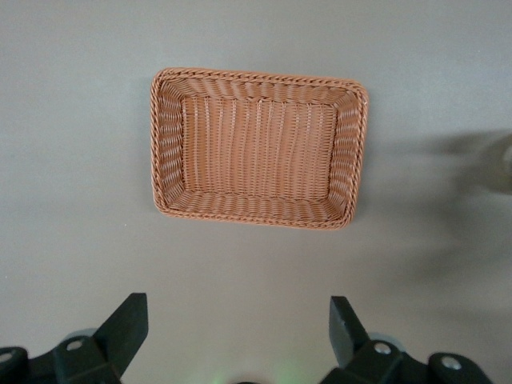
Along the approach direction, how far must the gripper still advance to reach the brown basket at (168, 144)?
Looks like 38.5 cm.
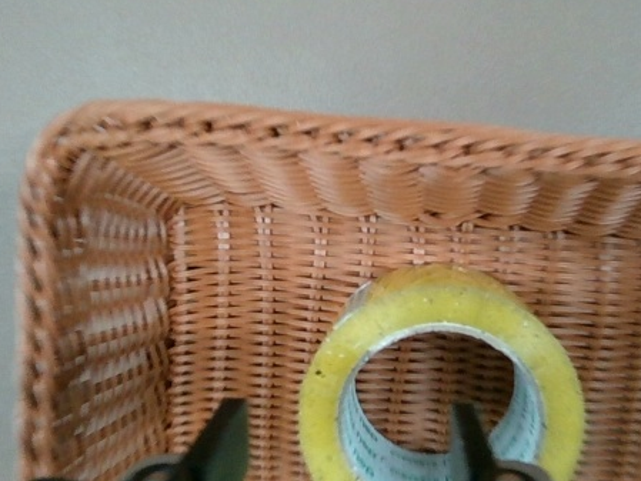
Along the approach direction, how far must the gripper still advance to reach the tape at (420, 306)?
Looks like 4.9 cm.
